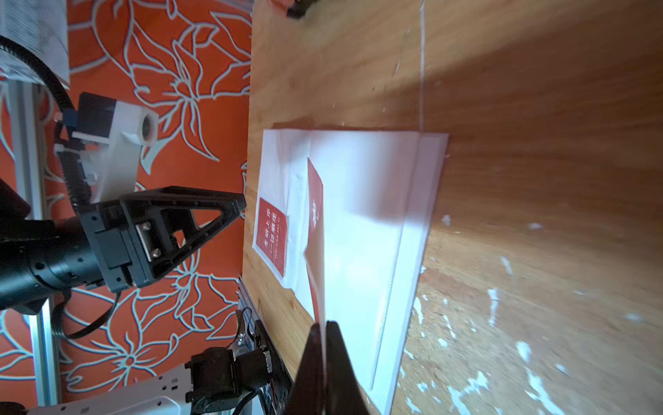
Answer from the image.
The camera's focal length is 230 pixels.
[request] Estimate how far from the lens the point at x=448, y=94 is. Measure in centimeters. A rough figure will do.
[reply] The depth is 17 centimeters.
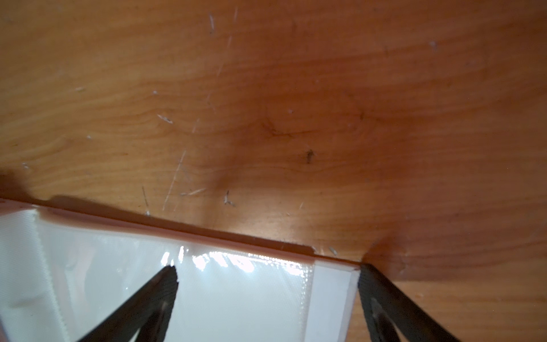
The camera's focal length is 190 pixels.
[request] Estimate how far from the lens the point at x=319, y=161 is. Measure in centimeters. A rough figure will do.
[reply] The depth is 9 centimeters.
